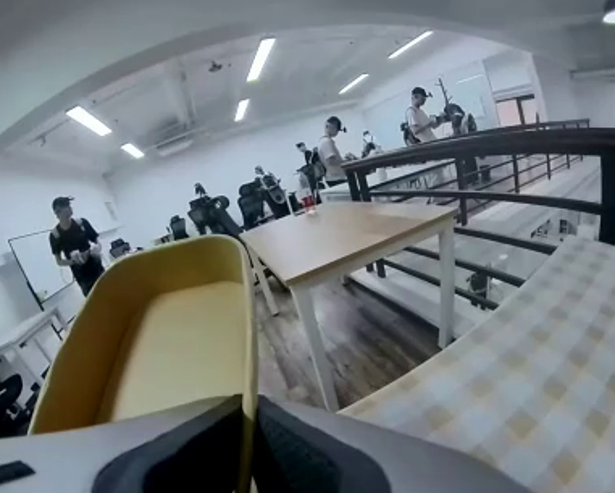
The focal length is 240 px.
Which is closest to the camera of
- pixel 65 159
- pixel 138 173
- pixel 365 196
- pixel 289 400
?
pixel 289 400

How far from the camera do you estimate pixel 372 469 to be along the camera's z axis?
0.199ft

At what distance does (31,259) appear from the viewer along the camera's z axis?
1.84 metres

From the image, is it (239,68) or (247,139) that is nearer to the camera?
(239,68)

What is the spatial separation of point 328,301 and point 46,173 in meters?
5.14

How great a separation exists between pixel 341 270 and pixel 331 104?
22.699 ft

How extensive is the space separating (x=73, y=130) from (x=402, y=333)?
5605 mm

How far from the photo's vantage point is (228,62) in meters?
3.93

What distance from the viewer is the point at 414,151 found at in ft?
4.05

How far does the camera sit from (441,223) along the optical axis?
1.00 meters

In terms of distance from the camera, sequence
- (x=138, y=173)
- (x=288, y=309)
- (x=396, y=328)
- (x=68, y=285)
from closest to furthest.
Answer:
(x=396, y=328)
(x=288, y=309)
(x=68, y=285)
(x=138, y=173)

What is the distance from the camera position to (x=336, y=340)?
1573 mm

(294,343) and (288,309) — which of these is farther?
(288,309)

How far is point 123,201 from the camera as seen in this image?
5209 mm

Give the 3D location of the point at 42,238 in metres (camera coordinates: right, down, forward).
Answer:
(-3.577, -0.242, 2.150)

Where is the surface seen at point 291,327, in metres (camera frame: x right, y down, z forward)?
(-0.112, 0.624, 1.824)

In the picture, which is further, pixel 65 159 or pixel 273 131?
pixel 273 131

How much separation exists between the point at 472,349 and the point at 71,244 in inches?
119.01

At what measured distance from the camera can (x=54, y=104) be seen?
979 mm

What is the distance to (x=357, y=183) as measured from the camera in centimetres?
191.6

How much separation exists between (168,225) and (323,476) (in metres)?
6.77

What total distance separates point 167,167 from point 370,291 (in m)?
5.82

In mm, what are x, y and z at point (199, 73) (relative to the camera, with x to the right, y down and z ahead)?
(-1839, -3317, 3837)
